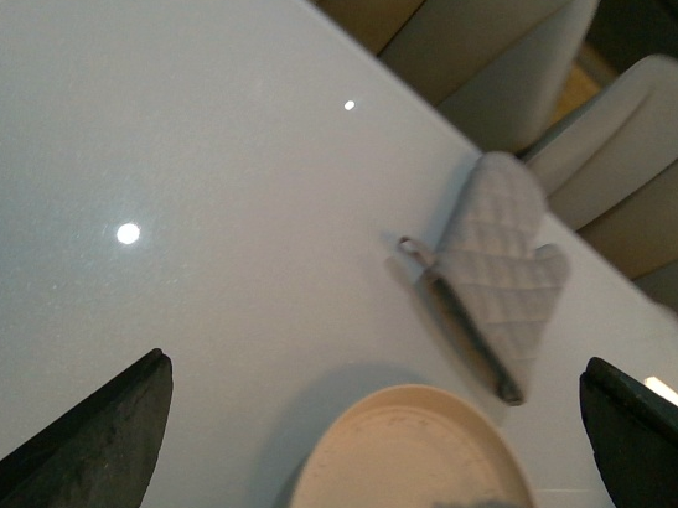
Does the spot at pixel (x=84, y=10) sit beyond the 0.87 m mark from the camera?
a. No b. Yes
a
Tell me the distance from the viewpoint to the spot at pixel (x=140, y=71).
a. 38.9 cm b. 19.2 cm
a
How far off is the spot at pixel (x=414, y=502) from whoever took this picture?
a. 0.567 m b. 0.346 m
b
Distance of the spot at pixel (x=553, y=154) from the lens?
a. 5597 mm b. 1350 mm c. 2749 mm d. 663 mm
d
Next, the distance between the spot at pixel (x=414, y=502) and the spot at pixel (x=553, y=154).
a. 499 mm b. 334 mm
a
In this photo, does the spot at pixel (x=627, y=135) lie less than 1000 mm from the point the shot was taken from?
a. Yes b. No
a
